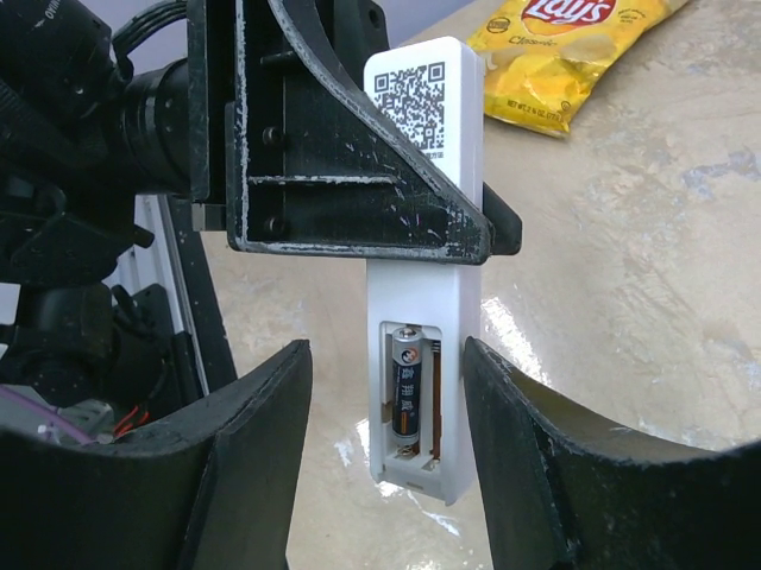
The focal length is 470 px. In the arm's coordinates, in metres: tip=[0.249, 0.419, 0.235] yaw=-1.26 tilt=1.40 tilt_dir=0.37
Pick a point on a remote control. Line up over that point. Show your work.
Remote control: pixel (419, 292)
Where the gripper would land: (390, 354)
Gap right in the picture ≈ 0.012 m
Gap up in the picture ≈ 0.016 m
Picture right, in the arm's axes = (cos(yaw), sin(yaw)) = (cos(-1.26), sin(-1.26)) = (0.306, -0.952)
Picture up, in the arm's axes = (-sin(yaw), cos(yaw)) = (0.952, 0.306)
Move = gap right × picture right + gap up × picture up = 0.012 × (0.306, -0.952) + 0.016 × (0.952, 0.306) = (0.019, -0.007) m
Goal = tip + move = (0.249, 0.419) + (0.019, -0.007) = (0.268, 0.412) m
Distance to move = √(0.019² + (-0.007)²) = 0.02025 m
Lined up already (within 0.02 m)? 0.02025 ≥ 0.02, so no
